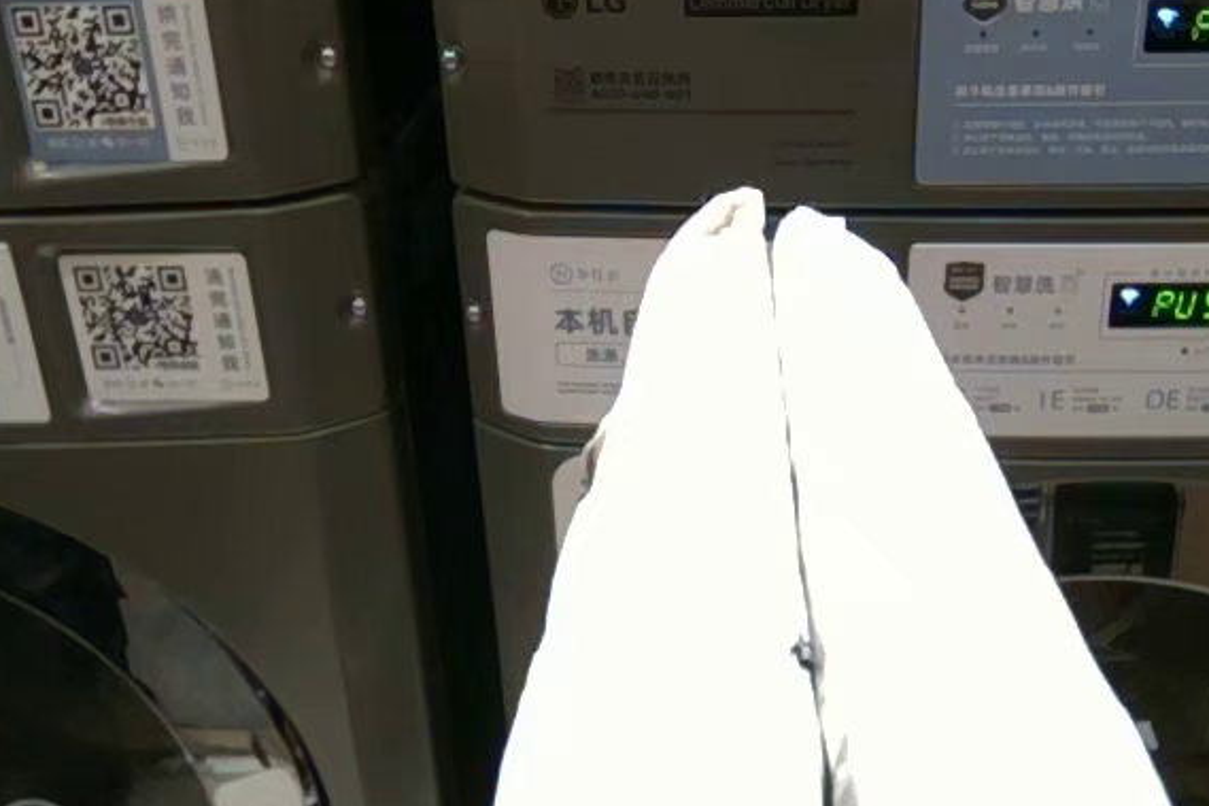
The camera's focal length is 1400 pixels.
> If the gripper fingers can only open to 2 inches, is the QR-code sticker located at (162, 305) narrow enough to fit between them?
No.
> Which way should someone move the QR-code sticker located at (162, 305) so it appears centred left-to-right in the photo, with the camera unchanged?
Right.
